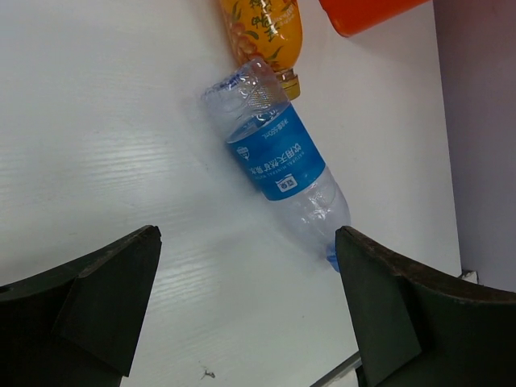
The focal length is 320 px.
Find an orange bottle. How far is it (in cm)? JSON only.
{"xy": [264, 27], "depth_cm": 24.9}
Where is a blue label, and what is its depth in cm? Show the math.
Location: (280, 157)
Edges: (261, 127), (302, 190)
Size in pixels = √((302 - 261)² + (190 - 127)²) = 75 px
Actual size ≈ 6.2 cm
Distance = focal length × actual size / size in pixels = 320 × 6.2 / 75 = 26.5 cm
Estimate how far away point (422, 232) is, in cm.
50.8
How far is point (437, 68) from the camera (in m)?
0.57
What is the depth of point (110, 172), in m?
0.23
